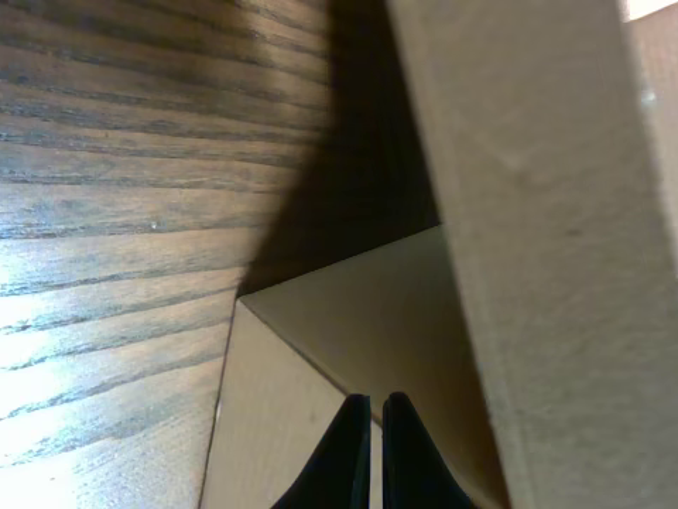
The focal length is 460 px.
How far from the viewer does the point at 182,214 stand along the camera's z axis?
115 mm

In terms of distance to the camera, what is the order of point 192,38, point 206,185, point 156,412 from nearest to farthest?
point 192,38 < point 206,185 < point 156,412

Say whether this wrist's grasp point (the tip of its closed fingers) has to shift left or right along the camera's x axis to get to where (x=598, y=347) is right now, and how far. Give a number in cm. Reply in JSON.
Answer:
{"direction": "right", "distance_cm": 3.7}

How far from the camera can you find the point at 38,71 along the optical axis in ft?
0.259

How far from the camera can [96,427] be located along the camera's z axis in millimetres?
131

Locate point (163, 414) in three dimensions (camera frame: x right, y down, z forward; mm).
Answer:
(-56, 51, 150)

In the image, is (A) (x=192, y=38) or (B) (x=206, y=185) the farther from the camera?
(B) (x=206, y=185)

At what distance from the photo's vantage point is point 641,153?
0.064m

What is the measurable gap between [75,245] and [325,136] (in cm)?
7.3

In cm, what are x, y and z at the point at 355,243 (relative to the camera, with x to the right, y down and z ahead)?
(0.7, -0.4, 18.5)

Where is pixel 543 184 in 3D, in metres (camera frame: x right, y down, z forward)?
(0.032, -0.011, 0.069)

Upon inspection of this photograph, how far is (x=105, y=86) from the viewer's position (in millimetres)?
87

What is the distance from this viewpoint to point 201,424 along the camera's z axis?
0.556ft

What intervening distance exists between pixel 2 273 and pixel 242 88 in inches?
2.43

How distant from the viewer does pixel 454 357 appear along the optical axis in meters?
0.139

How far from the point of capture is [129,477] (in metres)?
0.153

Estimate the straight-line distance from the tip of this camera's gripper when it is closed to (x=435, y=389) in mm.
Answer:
37

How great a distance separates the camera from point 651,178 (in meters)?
0.065

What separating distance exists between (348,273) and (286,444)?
0.063 m

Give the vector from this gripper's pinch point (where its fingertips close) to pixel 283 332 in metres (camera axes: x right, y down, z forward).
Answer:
(-0.022, -0.011, 0.042)

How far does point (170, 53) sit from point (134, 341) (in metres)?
0.073

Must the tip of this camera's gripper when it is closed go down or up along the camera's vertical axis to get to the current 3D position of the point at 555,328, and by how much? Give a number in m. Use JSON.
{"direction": "up", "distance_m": 0.021}

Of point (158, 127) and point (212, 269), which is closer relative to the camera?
point (158, 127)

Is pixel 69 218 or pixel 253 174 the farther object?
pixel 253 174

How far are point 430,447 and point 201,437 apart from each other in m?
0.129

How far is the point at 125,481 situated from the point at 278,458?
0.051m

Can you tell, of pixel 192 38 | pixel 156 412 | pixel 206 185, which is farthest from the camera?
pixel 156 412
